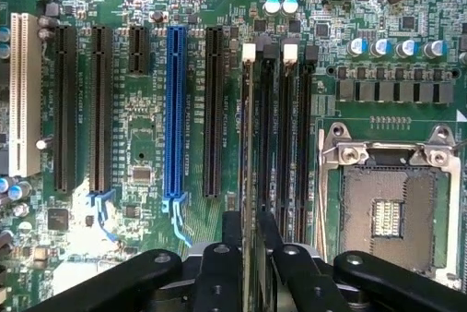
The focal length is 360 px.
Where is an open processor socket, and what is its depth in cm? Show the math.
Position in the image: (388, 213)
Edges: (316, 205), (460, 206)
Size in pixels = √((460 − 316)² + (206 − 205)²) = 144 px
Actual size ≈ 7.9 cm
Depth = focal length × actual size / size in pixels = 360 × 7.9 / 144 = 19.8 cm
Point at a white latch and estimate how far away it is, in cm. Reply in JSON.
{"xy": [249, 53], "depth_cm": 17.9}
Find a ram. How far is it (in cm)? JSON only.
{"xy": [250, 164], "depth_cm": 19.5}
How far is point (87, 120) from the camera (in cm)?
20.2
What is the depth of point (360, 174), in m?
0.19
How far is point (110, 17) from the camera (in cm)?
20.1
